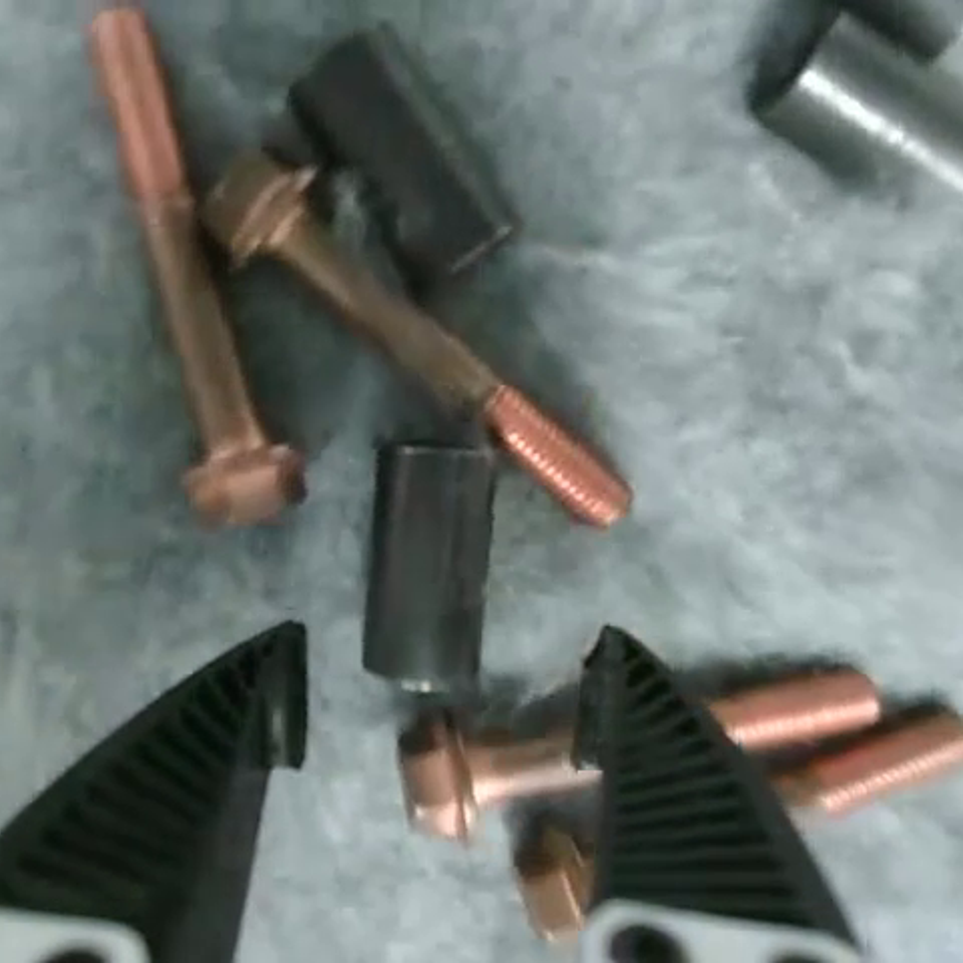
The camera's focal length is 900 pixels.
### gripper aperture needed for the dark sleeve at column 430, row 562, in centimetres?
1.7 centimetres

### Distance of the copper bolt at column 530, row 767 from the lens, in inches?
5.3 inches

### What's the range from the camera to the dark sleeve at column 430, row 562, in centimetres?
12.6 centimetres

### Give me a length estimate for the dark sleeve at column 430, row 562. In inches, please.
1.4 inches

